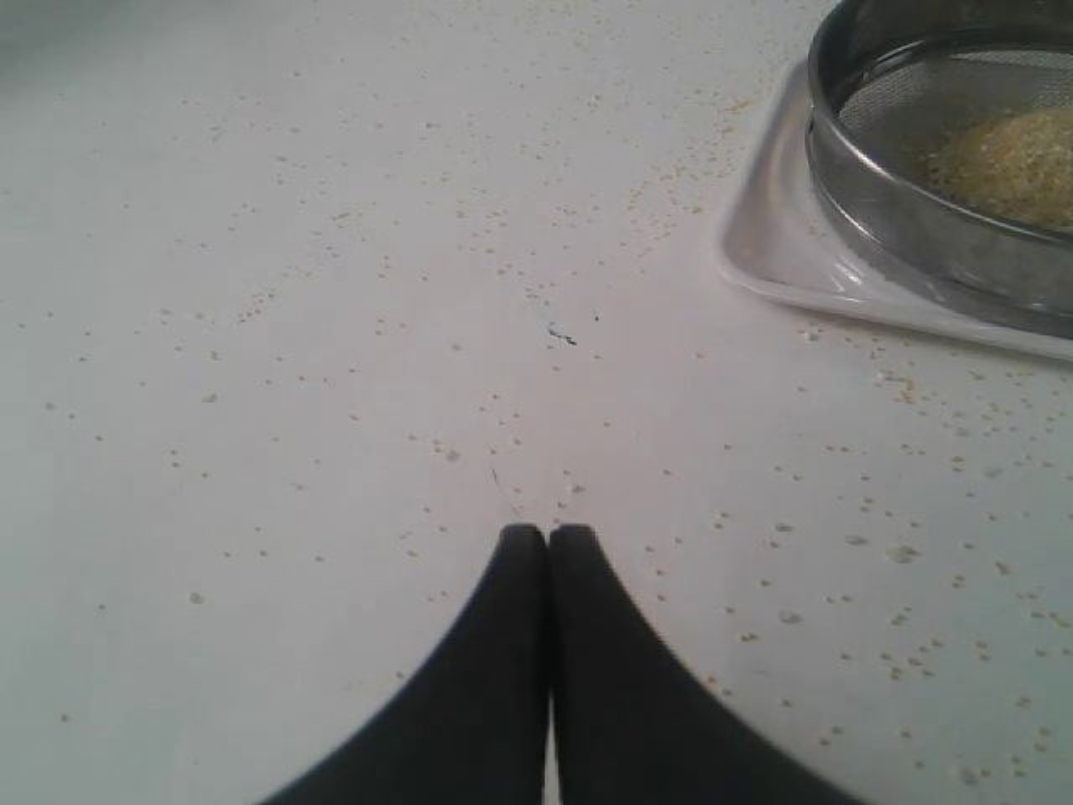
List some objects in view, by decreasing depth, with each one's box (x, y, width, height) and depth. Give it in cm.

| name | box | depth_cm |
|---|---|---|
| round metal sieve | [806, 0, 267, 337] | 39.6 |
| white plastic tray | [718, 62, 355, 299] | 34.7 |
| brown granular material | [924, 106, 149, 127] | 33.4 |

